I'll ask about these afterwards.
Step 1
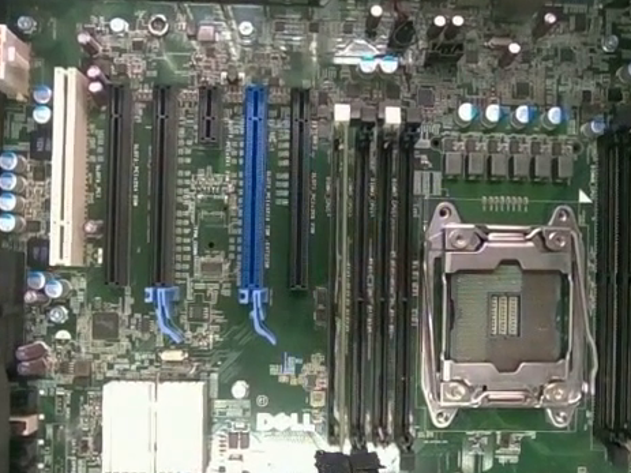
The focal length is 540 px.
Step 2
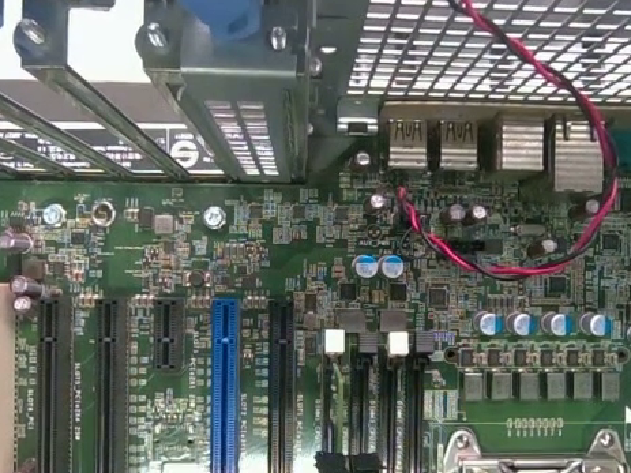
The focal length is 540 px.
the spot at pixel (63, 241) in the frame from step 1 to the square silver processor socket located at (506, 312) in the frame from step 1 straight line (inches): 7.9
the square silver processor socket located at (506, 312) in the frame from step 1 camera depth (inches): 9.7
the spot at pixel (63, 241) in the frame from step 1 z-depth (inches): 9.2
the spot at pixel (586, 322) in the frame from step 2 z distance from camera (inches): 7.8
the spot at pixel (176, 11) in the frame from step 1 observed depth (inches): 10.1
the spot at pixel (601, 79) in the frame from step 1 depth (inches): 10.1
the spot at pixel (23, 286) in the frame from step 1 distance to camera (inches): 9.5
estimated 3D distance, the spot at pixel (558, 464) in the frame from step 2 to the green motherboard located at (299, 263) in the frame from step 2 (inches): 4.8
